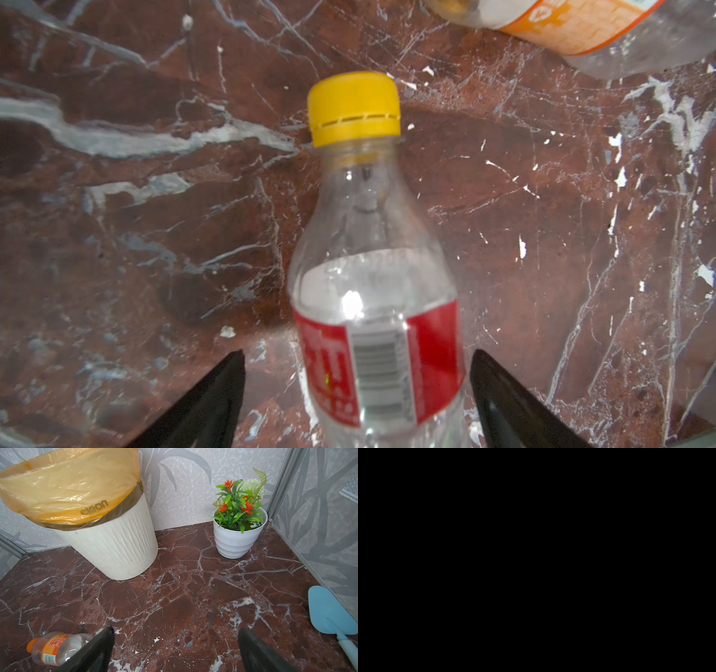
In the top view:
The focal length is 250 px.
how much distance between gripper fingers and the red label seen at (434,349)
about 0.04 m
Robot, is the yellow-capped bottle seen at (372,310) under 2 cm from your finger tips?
no
